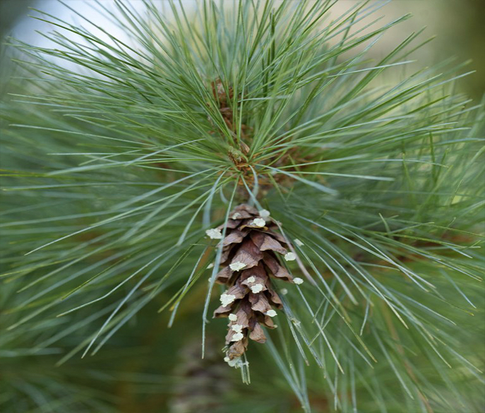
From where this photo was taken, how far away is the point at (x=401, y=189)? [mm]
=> Close to 656 millimetres.
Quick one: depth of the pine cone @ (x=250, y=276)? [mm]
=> 491 millimetres, roughly.
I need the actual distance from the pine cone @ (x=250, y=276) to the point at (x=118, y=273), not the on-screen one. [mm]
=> I get 210 millimetres.
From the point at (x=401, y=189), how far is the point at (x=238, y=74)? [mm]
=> Close to 221 millimetres.
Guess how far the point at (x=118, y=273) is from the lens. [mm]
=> About 661 millimetres.
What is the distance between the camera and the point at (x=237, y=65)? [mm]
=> That's 532 millimetres.
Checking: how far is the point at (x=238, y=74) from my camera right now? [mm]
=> The camera is 519 millimetres from the point at (x=238, y=74).
